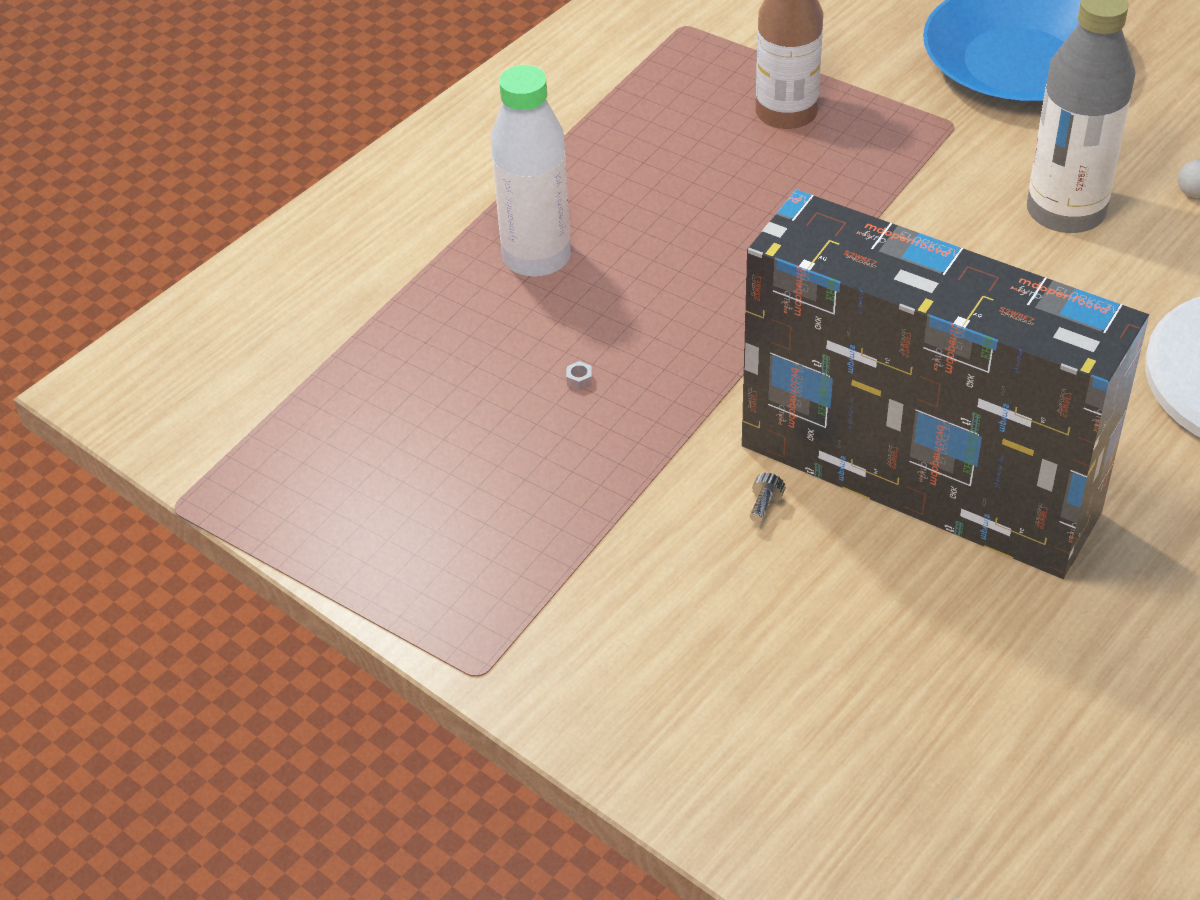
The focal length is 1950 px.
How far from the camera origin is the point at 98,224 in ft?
9.291

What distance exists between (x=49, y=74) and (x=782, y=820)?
2.398m

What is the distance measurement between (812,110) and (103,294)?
61.43 inches

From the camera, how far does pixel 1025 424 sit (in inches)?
42.06

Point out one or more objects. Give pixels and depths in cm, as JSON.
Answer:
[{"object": "bottle", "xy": [1082, 121], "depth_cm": 127.0}, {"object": "box", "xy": [935, 379], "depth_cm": 108.3}]

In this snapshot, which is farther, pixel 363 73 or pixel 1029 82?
pixel 363 73

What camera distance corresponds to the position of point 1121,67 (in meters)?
1.250

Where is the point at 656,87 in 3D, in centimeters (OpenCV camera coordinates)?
(4.3, -27.3, 146.4)

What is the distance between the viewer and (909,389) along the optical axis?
110.0 centimetres

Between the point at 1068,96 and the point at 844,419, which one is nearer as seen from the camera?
the point at 844,419

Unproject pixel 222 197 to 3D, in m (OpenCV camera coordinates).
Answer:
(-0.556, -0.372, 2.863)

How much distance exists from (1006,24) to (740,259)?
335mm

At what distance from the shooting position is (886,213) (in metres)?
1.361

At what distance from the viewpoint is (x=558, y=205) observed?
4.239ft

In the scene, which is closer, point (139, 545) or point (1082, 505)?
point (1082, 505)

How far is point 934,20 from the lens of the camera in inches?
58.10

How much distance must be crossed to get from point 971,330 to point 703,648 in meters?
0.237

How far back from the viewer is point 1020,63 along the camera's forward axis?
146.4 cm
